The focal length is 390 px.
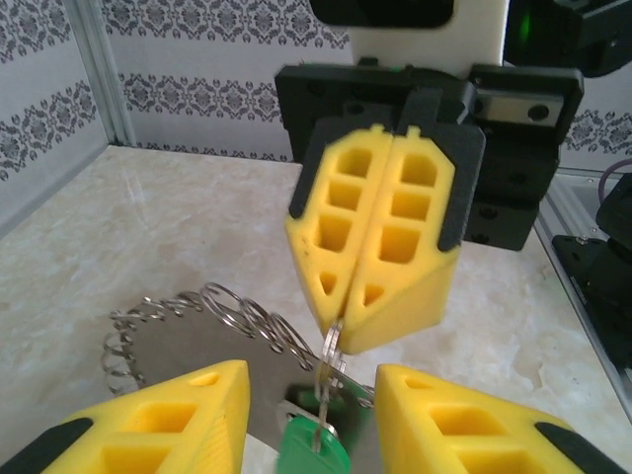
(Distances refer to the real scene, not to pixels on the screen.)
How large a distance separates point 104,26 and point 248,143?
12.02 inches

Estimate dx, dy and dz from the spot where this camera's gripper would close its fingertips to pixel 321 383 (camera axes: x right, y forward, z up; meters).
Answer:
(0.002, 0.009, -0.004)

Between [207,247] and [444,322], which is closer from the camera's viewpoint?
[444,322]

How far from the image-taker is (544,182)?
13.7cm

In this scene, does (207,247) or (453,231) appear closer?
(453,231)

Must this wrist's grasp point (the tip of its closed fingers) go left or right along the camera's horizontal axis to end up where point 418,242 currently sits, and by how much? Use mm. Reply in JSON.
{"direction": "right", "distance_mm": 29}

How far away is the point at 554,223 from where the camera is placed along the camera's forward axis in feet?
1.820

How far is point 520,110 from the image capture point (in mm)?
127

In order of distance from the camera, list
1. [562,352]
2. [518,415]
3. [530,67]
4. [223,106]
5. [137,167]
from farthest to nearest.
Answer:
[223,106]
[137,167]
[562,352]
[530,67]
[518,415]

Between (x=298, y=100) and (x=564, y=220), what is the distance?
56.0 centimetres

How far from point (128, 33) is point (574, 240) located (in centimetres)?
76.0

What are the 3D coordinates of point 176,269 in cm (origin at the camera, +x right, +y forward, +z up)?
(-15.9, 46.4, -3.5)

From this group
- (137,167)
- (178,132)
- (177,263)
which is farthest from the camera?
(178,132)

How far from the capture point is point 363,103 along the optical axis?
0.425ft

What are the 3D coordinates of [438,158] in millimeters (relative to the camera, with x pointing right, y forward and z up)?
(37, 110, 23)

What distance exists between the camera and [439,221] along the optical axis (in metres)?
0.104

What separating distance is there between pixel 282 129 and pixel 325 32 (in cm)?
18.2

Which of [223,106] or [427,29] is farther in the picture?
[223,106]

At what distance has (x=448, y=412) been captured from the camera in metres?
0.071

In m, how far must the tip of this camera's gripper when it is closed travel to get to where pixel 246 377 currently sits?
0.016

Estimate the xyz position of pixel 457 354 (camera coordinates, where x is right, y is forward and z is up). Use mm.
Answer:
(147, 382, -112)

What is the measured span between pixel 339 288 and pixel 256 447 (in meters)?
0.262

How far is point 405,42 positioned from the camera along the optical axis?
12.7 centimetres

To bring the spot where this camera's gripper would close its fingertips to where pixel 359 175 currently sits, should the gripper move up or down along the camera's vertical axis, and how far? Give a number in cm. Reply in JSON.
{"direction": "up", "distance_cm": 5.5}

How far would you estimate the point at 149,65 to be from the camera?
68.1 cm

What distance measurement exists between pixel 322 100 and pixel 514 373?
34.6 cm

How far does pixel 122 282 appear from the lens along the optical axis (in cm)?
44.4
